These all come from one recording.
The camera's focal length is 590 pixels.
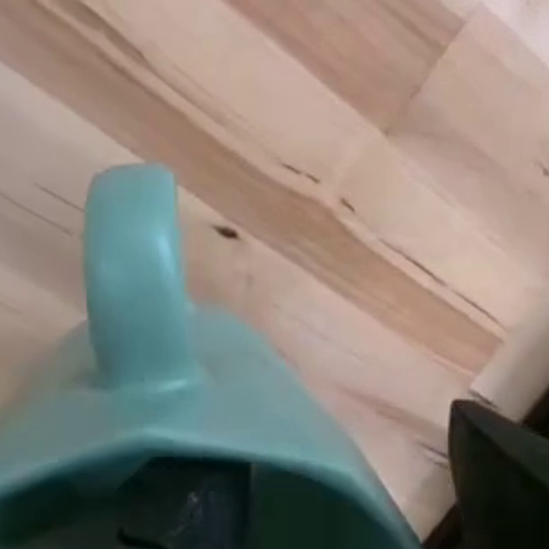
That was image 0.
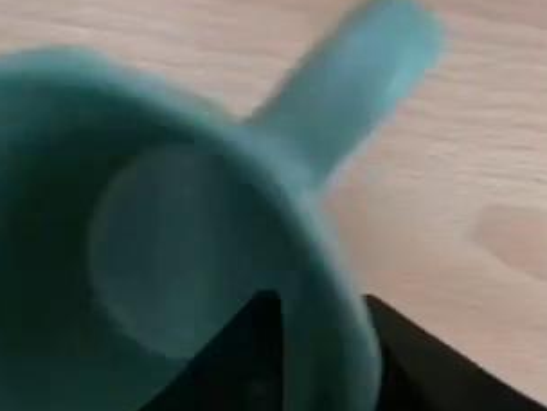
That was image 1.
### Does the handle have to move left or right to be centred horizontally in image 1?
left

